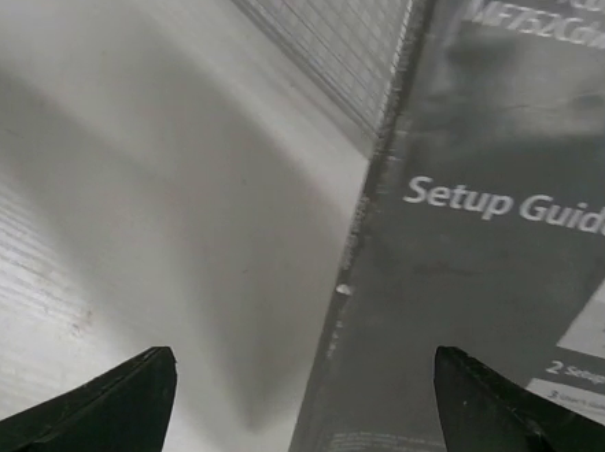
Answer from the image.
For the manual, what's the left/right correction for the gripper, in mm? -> Measured sideways from the fingers, the position of the manual is 78 mm to the right.
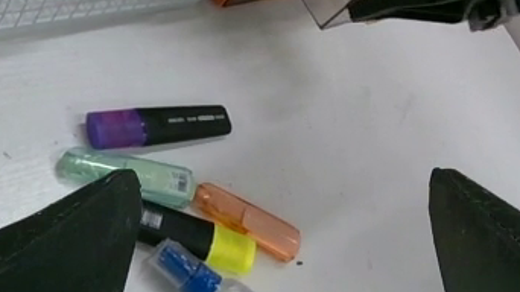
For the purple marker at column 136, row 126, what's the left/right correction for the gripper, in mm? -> Measured sideways from the fingers, the position of the purple marker at column 136, row 126 is 102 mm to the left.
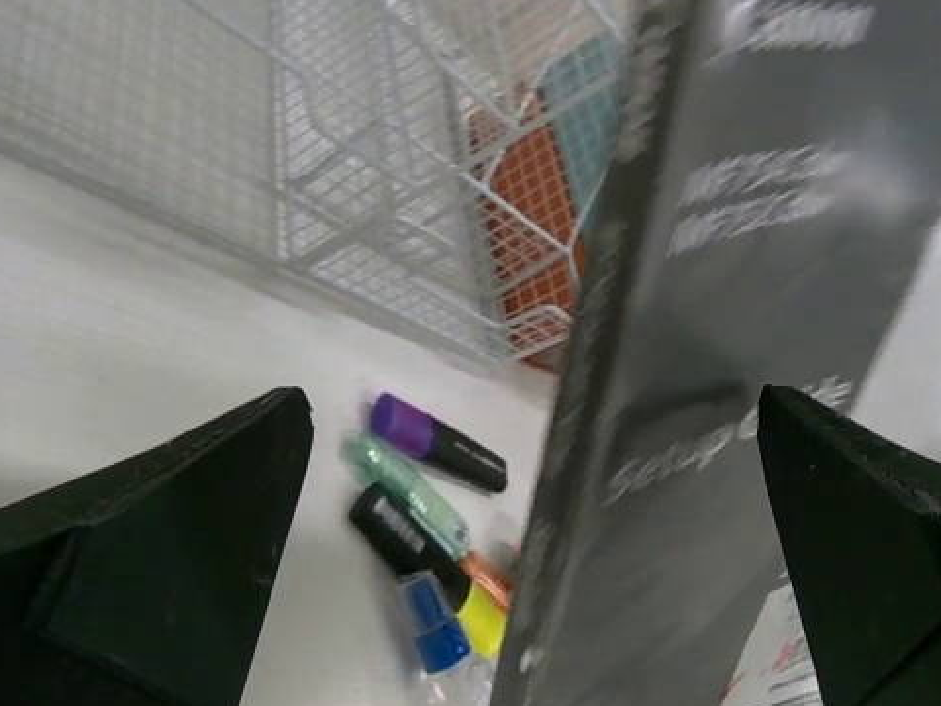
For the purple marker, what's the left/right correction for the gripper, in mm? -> Measured sideways from the fingers, the position of the purple marker is 76 mm to the left.
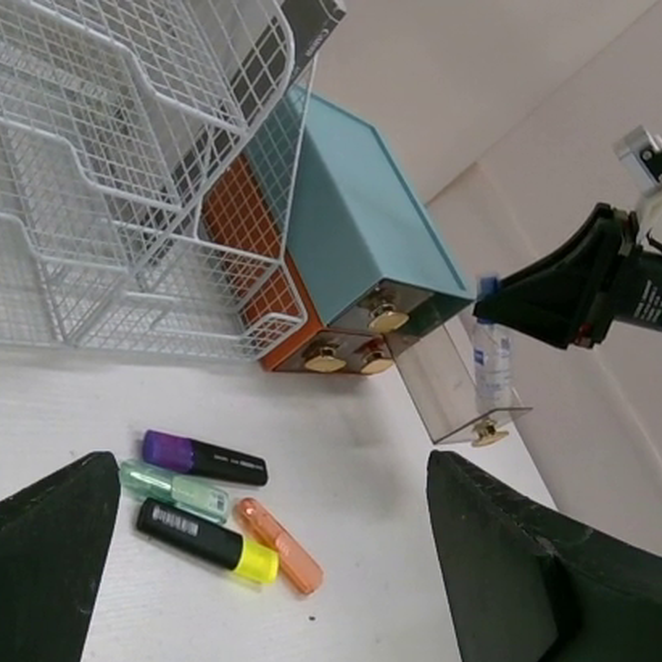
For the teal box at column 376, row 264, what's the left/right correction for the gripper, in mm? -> Measured sideways from the fingers, the position of the teal box is 72 mm to the right.
